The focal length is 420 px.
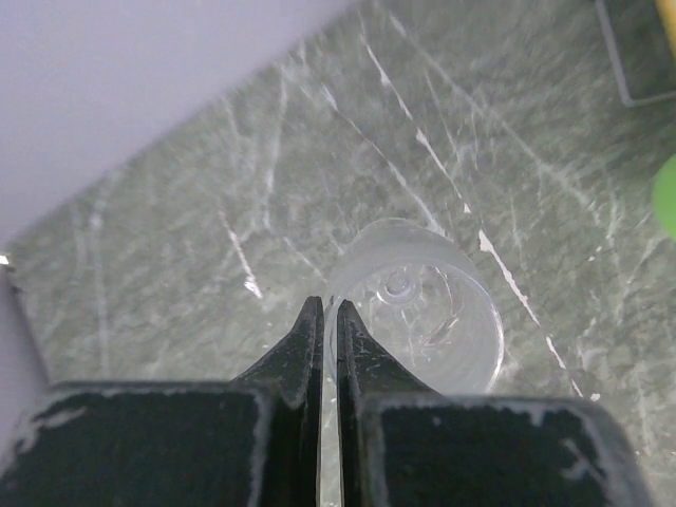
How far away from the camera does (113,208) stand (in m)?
0.481

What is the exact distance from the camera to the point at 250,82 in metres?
0.453

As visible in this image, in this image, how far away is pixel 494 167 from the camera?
390 mm

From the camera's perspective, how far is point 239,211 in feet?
1.461

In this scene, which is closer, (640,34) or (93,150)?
(640,34)

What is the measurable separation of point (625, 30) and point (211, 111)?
41.5cm

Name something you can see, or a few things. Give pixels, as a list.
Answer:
- clear wine glass (423, 318)

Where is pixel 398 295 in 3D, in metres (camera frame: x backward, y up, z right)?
(-0.173, -0.016, 0.026)

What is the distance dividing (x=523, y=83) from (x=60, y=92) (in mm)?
423

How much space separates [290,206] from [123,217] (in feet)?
0.675

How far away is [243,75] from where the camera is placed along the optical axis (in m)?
0.451

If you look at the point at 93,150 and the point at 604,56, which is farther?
the point at 93,150

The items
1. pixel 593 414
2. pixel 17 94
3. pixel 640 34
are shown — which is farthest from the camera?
pixel 640 34

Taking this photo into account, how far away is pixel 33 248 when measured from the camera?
0.503 meters

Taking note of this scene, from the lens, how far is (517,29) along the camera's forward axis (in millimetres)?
395

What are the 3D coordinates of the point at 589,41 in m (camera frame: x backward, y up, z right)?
(-0.379, 0.199, 0.235)

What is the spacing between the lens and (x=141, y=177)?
1.561 ft

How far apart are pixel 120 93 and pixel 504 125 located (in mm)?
368
